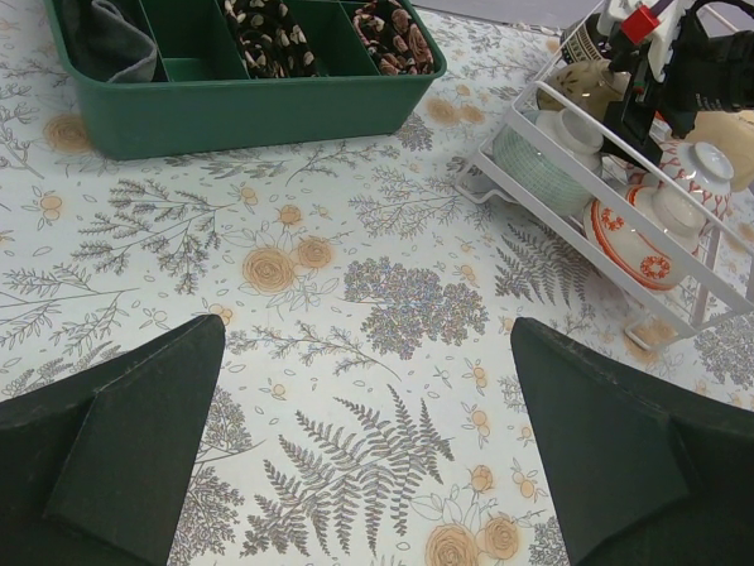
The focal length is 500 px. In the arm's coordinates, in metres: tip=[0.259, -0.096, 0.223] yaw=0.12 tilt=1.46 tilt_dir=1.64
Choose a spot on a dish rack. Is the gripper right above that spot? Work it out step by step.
Dish rack: at (705, 307)
Spot straight below the gripper: (250, 458)
Gap right in the image ≈ 0.383 m
Gap up in the image ≈ 0.147 m
Image right, in the arm's axes = (cos(yaw), sin(yaw)) = (cos(0.12), sin(0.12)) = (0.993, 0.120)
Image up, in the arm's axes = (-sin(yaw), cos(yaw)) = (-0.120, 0.993)
Move = gap right × image right + gap up × image up = 0.383 × (0.993, 0.120) + 0.147 × (-0.120, 0.993) = (0.363, 0.192) m
Goal = tip + move = (0.259, -0.096) + (0.363, 0.192) = (0.622, 0.096) m
Distance to move = √(0.363² + 0.192²) = 0.411 m
Lined up (within 0.02 m)? 0.411 ≥ 0.02, so no
